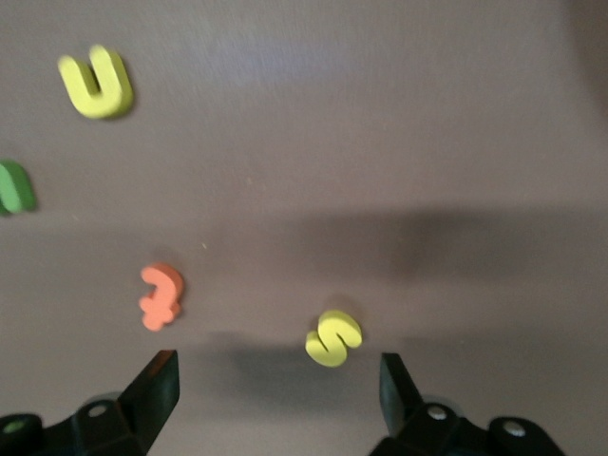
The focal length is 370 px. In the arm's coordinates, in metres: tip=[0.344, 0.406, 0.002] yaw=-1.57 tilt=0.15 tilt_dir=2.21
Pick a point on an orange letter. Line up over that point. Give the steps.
Orange letter: pixel (161, 296)
Going straight down, the gripper lands at: (286, 348)
Offset right in the picture ~ -0.057 m
Offset up in the picture ~ 0.028 m
Picture right, in the arm's axes = (cos(yaw), sin(yaw)) = (cos(-1.57), sin(-1.57)) = (0.001, -1.000)
Picture up, in the arm's axes = (-sin(yaw), cos(yaw)) = (1.000, 0.001)
Move = offset right * picture right + offset up * picture up = -0.057 * (0.001, -1.000) + 0.028 * (1.000, 0.001) = (0.028, 0.057) m
Goal = tip + move = (0.344, 0.406) + (0.028, 0.057) = (0.372, 0.463) m
Length of the move = sqrt(0.028**2 + 0.057**2) = 0.064 m
Lined up before the move (within 0.02 m)? 0.064 >= 0.02, so no
